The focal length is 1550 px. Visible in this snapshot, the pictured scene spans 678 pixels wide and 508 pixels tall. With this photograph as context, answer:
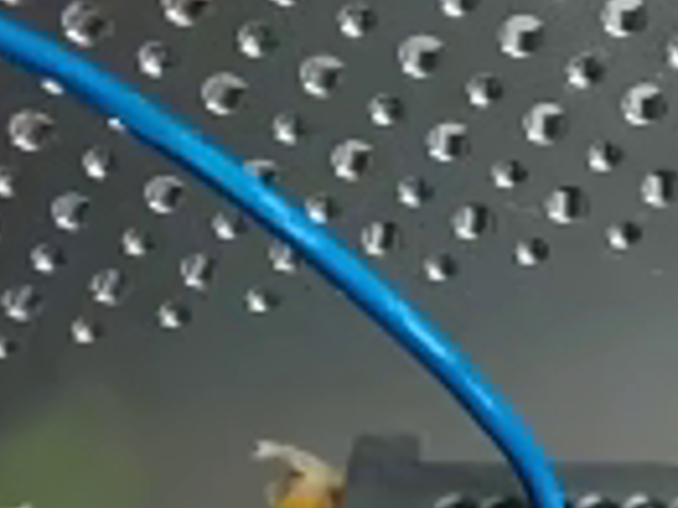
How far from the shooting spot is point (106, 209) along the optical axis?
0.33 metres

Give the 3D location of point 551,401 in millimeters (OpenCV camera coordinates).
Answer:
(48, 34, 352)

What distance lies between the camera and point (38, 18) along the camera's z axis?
1.013 ft

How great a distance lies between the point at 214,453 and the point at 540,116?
0.388 ft

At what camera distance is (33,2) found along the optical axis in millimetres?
307

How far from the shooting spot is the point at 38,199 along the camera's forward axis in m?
0.33

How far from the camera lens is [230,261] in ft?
1.11

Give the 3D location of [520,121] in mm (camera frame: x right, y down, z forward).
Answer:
(36, -26, 308)

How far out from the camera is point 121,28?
30.8 centimetres

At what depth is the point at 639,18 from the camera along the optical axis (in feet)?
0.97

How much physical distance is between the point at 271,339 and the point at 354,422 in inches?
1.16

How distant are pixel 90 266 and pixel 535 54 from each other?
0.11 meters

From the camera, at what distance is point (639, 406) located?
1.147 ft

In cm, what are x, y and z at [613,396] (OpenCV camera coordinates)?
(6.2, 3.2, 34.8)

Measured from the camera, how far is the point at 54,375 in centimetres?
36.3
